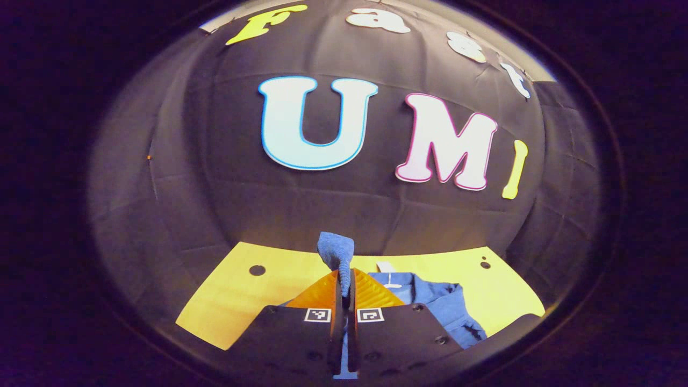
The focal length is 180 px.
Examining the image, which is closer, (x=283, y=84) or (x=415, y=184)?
(x=283, y=84)

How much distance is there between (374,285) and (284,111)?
482mm

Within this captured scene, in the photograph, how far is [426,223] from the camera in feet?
1.793

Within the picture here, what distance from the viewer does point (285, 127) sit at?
416 millimetres

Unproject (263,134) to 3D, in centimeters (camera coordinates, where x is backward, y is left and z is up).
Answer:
(-42.1, 22.8, 20.0)

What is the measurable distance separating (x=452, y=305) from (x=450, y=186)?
0.413 meters

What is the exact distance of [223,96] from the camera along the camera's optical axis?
0.353 meters

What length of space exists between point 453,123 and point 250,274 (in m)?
0.813

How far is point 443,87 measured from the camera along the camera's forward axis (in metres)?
0.366

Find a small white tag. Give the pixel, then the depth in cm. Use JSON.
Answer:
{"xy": [384, 266], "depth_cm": 52.2}

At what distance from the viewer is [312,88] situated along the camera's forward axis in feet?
1.227

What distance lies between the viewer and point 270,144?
1.429ft

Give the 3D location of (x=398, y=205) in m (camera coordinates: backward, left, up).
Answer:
(-0.522, -0.171, -0.031)

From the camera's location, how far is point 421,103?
0.393 m

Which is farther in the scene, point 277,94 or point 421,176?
point 421,176

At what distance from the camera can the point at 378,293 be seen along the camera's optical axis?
0.093 m

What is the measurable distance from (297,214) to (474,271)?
68.6 cm

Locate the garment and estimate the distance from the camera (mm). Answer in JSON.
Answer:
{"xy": [429, 301], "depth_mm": 336}

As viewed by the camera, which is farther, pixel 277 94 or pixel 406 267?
pixel 406 267

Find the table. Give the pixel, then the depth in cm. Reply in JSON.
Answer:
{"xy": [226, 301], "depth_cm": 28.7}
